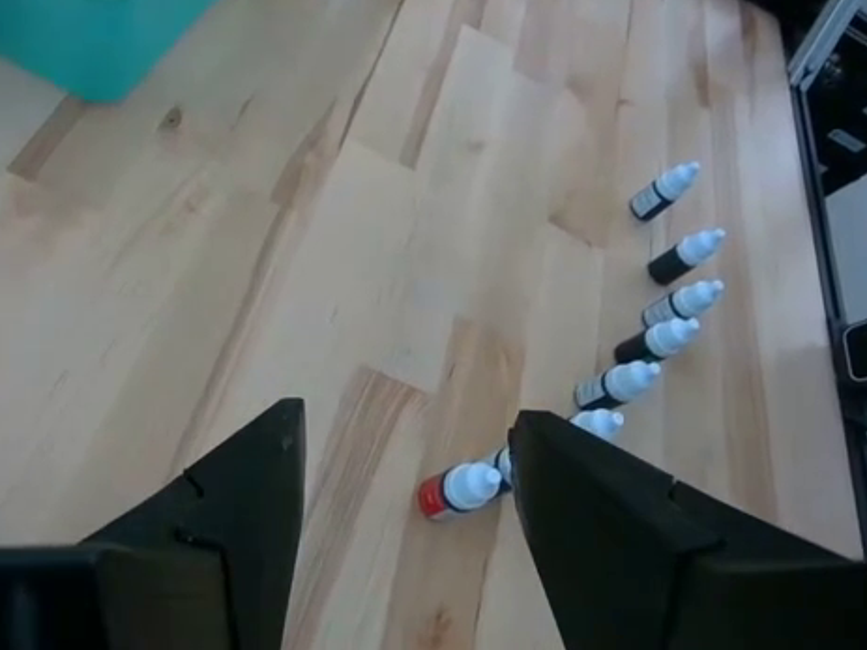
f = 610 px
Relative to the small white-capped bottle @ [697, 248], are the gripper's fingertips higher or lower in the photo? Lower
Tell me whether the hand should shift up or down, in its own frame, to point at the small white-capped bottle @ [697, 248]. Down
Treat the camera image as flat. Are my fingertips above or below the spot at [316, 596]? Above
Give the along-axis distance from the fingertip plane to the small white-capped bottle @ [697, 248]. 252 millimetres
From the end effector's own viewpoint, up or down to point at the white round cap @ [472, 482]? Down
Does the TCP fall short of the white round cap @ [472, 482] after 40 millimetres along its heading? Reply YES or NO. YES
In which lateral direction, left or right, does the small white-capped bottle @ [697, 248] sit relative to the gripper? Right
